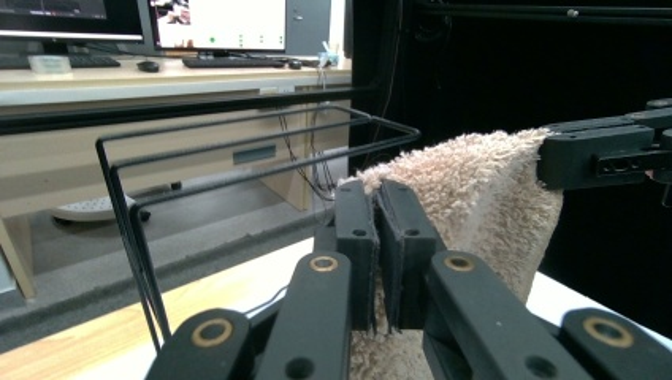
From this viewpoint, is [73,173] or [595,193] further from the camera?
[73,173]

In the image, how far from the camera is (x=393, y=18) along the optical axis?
1288 mm

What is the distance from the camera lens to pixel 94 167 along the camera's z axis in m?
1.18

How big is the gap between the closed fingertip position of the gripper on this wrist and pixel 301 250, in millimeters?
483

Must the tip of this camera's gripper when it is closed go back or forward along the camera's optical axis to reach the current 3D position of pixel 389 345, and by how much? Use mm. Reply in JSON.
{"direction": "back", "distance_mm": 17}

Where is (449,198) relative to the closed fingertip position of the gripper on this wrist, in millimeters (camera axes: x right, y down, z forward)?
(31, -4, 11)

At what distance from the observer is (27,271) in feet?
3.99

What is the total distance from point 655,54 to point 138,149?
159.6 cm

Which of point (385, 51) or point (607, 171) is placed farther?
point (385, 51)

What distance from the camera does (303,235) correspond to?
1.66m

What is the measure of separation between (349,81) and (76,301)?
1.43 meters

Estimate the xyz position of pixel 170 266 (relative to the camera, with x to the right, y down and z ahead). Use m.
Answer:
(-0.679, 0.313, 1.401)

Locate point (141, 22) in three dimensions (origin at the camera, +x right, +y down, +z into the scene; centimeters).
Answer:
(-80.3, -69.1, 140.6)

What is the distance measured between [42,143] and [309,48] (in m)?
3.36

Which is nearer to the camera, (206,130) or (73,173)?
(73,173)

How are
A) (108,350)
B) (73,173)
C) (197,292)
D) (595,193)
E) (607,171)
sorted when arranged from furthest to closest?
(73,173), (595,193), (197,292), (108,350), (607,171)

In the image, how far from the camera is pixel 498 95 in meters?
1.24

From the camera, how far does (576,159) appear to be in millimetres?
144

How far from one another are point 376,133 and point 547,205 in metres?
1.36

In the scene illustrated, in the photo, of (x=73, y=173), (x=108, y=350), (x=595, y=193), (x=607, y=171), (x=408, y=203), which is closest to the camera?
(x=408, y=203)

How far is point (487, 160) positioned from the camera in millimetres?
135

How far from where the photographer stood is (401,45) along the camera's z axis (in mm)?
1342

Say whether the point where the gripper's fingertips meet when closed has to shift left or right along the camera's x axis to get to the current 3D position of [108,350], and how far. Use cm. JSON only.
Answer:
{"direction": "left", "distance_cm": 27.1}

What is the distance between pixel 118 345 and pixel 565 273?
1286 mm

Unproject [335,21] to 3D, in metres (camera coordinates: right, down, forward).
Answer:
(-0.015, -1.955, 3.961)

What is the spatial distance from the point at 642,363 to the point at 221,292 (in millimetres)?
498

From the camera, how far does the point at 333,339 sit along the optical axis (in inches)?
2.02
